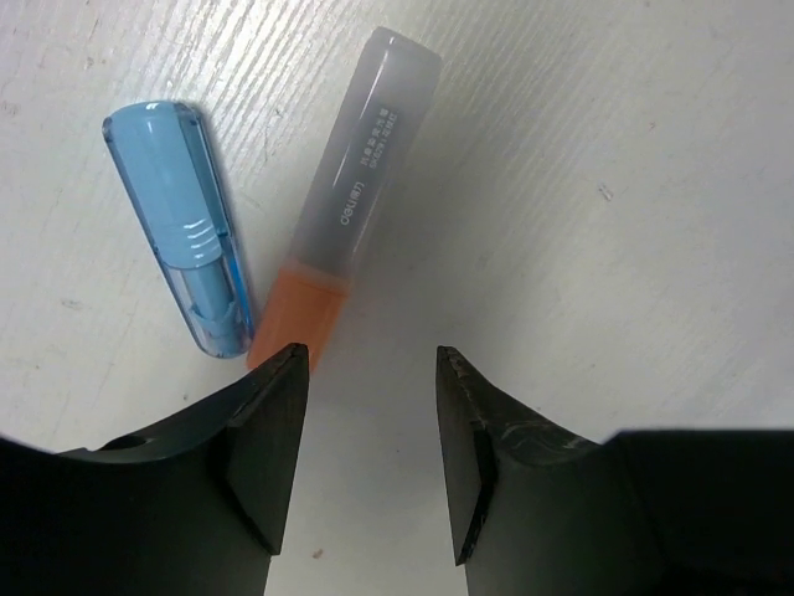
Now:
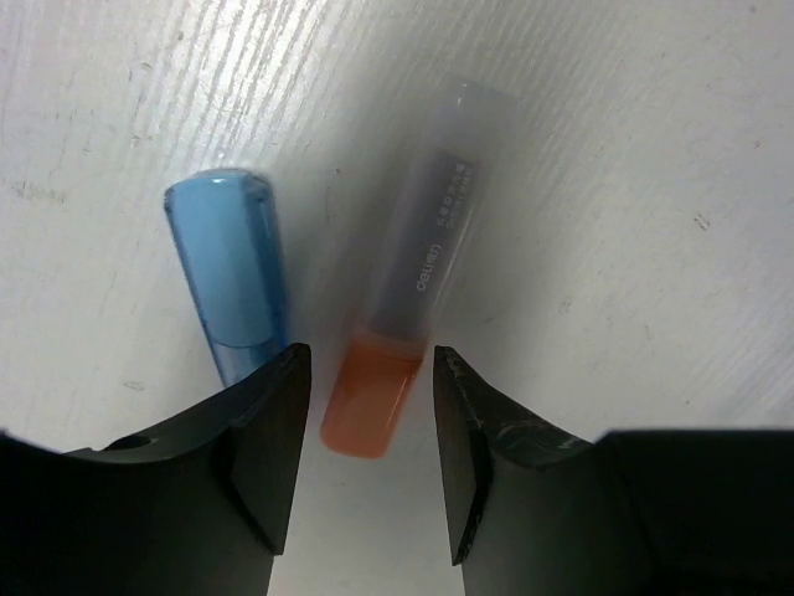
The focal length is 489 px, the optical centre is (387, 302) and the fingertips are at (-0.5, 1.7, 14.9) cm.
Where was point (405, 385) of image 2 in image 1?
[329, 316]
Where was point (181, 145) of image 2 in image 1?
[133, 72]
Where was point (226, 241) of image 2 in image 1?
[171, 162]
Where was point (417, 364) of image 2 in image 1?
[341, 298]
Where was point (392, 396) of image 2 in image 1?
[315, 324]
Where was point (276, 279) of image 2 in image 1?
[214, 204]
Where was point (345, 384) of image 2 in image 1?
[272, 309]
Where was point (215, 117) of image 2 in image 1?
[166, 48]
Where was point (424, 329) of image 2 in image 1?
[349, 264]
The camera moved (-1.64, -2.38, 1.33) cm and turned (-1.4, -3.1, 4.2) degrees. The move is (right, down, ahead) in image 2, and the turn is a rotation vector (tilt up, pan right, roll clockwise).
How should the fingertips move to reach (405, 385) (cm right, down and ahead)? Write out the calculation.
In image 1: (329, 316)
Lens distortion: small
Corrected for the turn = (329, 316) rotated by (1.4, 3.1, -4.2) degrees = (356, 307)
Parallax in y = 307 - 385 = -78 px
Pixels from centre = 307 - 302 = 5 px
Depth = (focal length × move down - pixels from centre × move ahead) / parallax = (489 × (-2.38) - 5 × 1.33) / (-78) = (-1163.82 - 6.65) / (-78) = -1170.47 / (-78) = 15.0 cm
Right of the camera = (x - centre x) × depth / focal length = (405 - 387) × 15.0 / 489 = 0.6 cm
Down from the camera = (y - centre y) × depth / focal length = (385 - 302) × 15.0 / 489 = 2.5 cm
Offset = (right, down, depth) - fingertips = (0.6, 2.5, 15.0) - (-0.5, 1.7, 14.9) = (1.1, 0.8, 0.1) cm
Between the fingers? yes
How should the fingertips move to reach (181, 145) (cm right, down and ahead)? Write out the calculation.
In image 1: (133, 72)
Lens distortion: small
Corrected for the turn = (133, 72) rotated by (1.4, 3.1, -4.2) degrees = (147, 82)
Parallax in y = 82 - 145 = -63 px
Pixels from centre = 82 - 302 = -220 px
Depth = (focal length × move down - pixels from centre × move ahead) / parallax = (489 × (-2.38) - (-220) × 1.33) / (-63) = (-1163.82 - (-292.6)) / (-63) = -871.22 / (-63) = 13.8 cm
Right of the camera = (x - centre x) × depth / focal length = (181 - 387) × 13.8 / 489 = -5.8 cm
Down from the camera = (y - centre y) × depth / focal length = (145 - 302) × 13.8 / 489 = -4.4 cm
Offset = (right, down, depth) - fingertips = (-5.8, -4.4, 13.8) - (-0.5, 1.7, 14.9) = (-5.3, -6.1, -1.1) cm
Between the fingers? no
